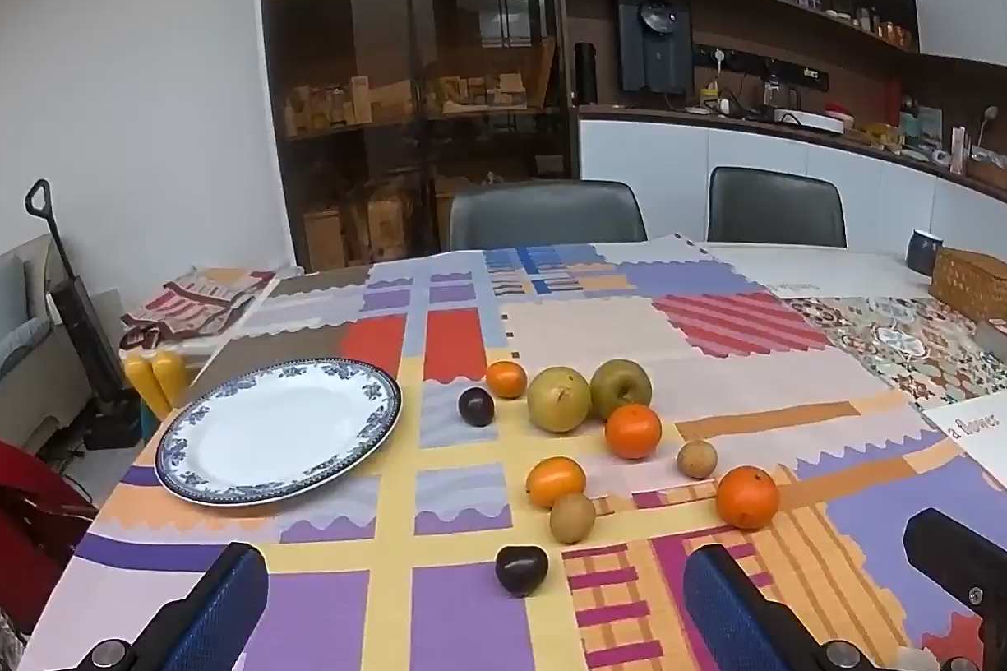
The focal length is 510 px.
Estimate the small orange at pixel (634,429)'s real width, not how big it looks in the image. (in cm) Just the number.
4.0

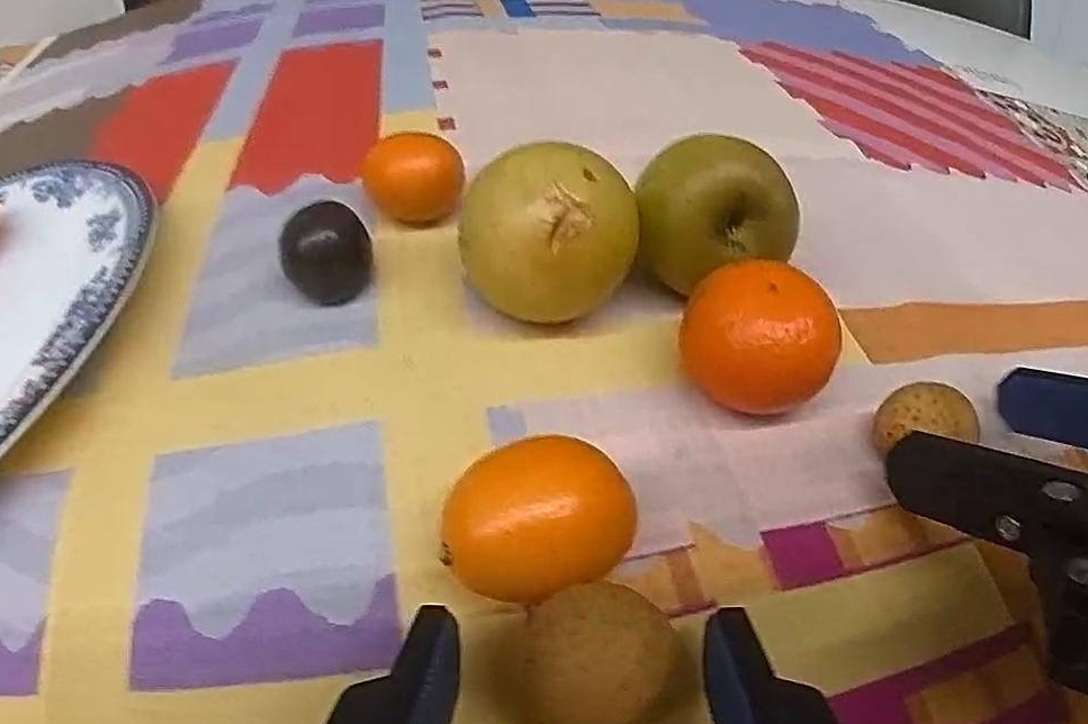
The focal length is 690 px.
Estimate the orange at pixel (760,337)'s real width, not how big it looks in the image. (in cm) Just the number.
3.9

